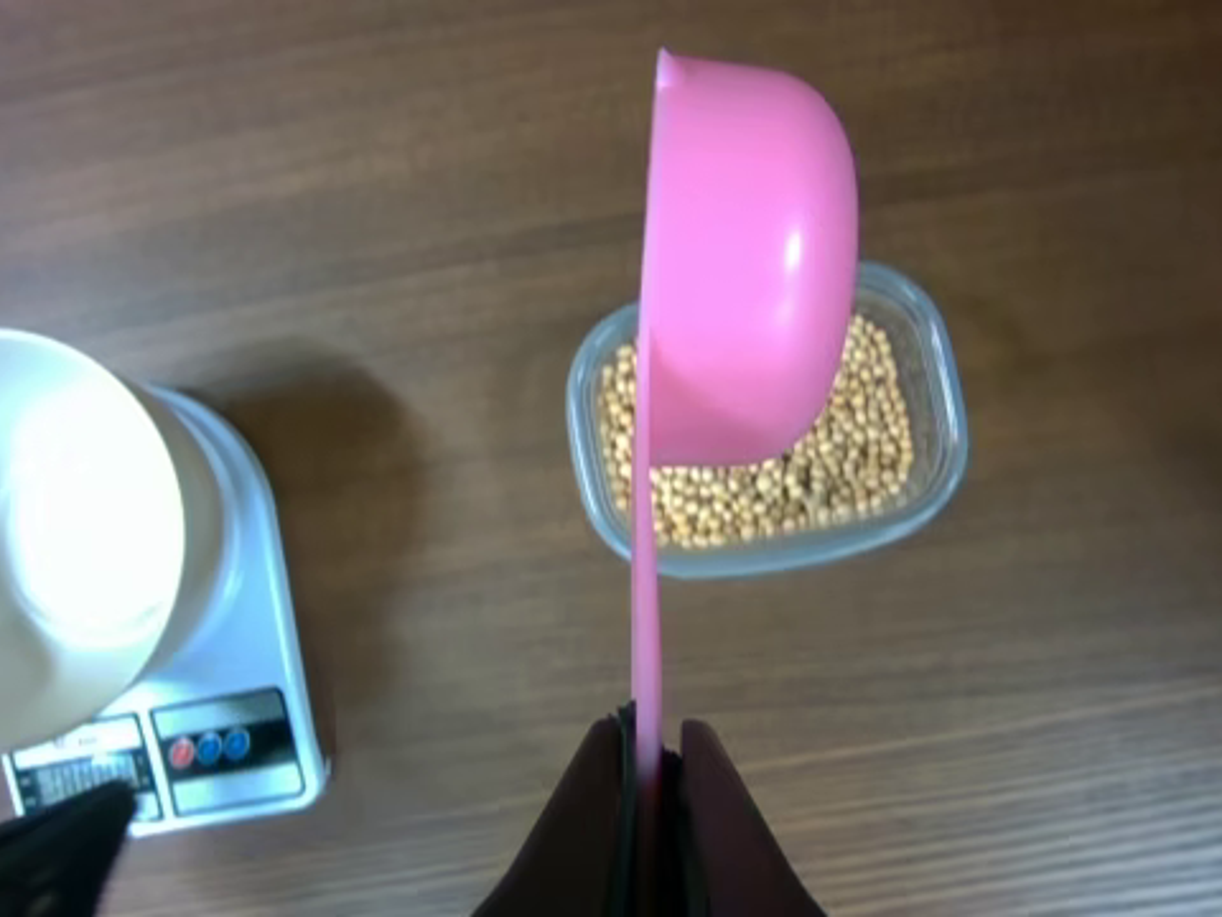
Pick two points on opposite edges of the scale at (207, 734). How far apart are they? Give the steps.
Physical size: about 17.7 cm
Opposite edges: (139, 834), (272, 497)
Apparent size = sqrt((272 - 139)^2 + (834 - 497)^2) = 362 px
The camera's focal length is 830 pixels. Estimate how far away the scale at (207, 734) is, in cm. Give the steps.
Depth = focal length * physical size / apparent size = 830 * 17.7 / 362 = 40.6 cm
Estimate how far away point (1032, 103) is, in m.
0.417
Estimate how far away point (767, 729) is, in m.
0.404
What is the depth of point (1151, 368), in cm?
40.6
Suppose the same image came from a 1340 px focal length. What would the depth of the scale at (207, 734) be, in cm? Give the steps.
Depth = focal length * physical size / apparent size = 1340 * 17.7 / 362 = 65.5 cm
